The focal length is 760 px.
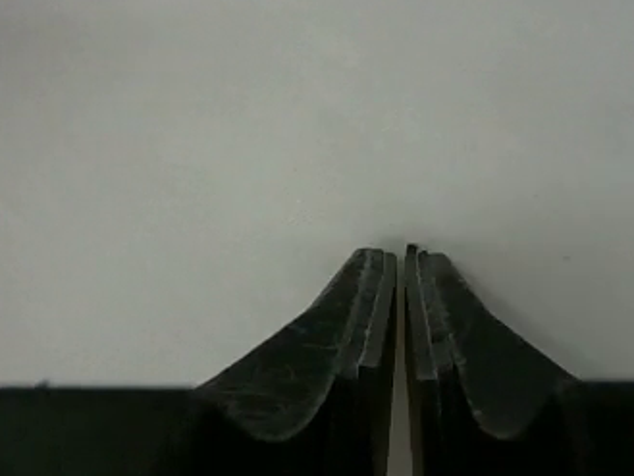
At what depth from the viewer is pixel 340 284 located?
0.393ft

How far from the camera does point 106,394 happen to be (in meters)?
0.036

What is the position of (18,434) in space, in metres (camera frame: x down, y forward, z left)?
(0.008, 0.035, 0.013)

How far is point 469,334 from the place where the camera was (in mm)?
96

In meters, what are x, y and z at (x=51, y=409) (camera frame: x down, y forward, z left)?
(0.007, 0.036, 0.012)

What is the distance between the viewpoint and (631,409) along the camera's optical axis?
32 mm

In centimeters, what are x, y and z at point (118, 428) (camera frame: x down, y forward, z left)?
(0.8, 3.4, 0.8)

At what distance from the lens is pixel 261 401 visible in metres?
0.078

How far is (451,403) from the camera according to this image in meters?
0.076

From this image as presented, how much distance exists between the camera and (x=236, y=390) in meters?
0.081

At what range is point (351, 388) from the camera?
0.268 feet

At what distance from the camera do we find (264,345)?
0.096 m
